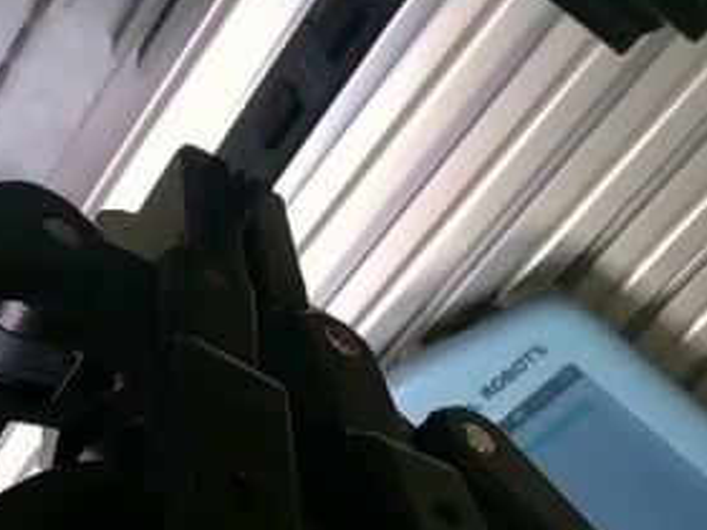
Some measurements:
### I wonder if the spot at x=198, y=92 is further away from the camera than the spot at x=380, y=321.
No.

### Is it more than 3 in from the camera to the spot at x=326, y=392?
Yes.

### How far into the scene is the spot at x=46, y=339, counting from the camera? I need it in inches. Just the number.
4.0

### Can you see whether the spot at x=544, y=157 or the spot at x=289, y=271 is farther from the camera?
spot at x=544, y=157

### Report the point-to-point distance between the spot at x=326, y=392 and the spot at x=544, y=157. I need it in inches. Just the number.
11.9

